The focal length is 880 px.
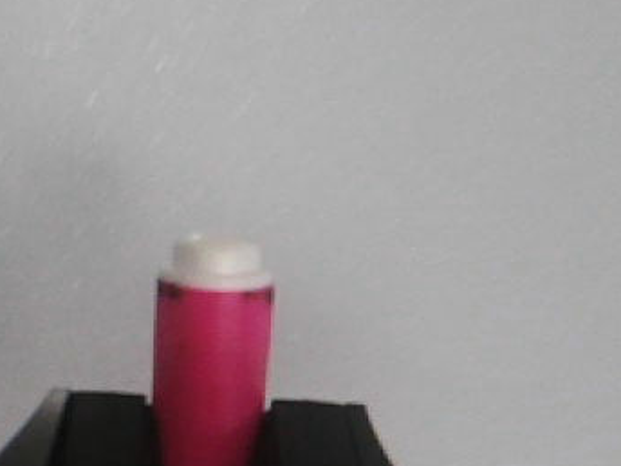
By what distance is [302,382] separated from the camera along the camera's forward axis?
17.1 centimetres

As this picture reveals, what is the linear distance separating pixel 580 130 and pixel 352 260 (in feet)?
0.170

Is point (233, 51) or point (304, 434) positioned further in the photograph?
point (233, 51)

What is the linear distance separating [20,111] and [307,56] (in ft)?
0.184

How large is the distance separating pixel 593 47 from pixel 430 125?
0.035m

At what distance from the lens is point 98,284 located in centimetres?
16.6

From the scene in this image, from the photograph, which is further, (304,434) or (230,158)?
(230,158)

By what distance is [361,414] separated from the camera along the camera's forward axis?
0.377 feet

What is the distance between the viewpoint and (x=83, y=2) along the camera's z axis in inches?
6.61

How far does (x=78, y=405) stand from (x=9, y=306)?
6.3 centimetres

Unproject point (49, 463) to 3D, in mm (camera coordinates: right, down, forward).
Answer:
(-29, 26, 95)

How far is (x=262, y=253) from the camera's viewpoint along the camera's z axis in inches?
6.73

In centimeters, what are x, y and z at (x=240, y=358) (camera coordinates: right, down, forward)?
(-0.8, 1.5, 10.4)

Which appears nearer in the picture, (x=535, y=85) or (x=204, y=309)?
(x=204, y=309)

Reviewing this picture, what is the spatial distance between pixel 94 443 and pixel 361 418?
0.113 feet

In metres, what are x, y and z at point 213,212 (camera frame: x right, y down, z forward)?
(-0.019, -0.004, 0.170)

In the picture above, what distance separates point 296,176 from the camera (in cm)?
17.2

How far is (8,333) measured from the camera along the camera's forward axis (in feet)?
0.539

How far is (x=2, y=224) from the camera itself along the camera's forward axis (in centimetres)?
16.4

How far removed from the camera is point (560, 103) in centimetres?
18.2
